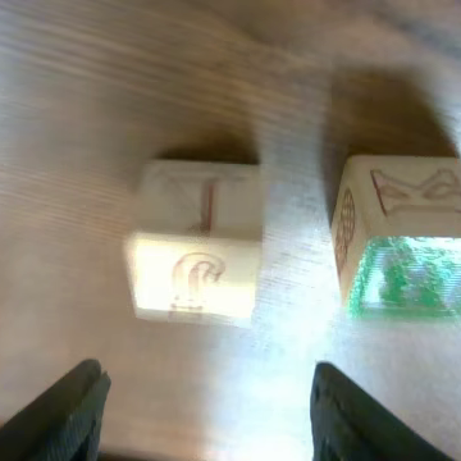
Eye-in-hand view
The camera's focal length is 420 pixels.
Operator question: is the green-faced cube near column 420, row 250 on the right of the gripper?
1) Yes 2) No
1
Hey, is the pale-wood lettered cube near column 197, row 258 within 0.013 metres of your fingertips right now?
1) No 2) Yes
1
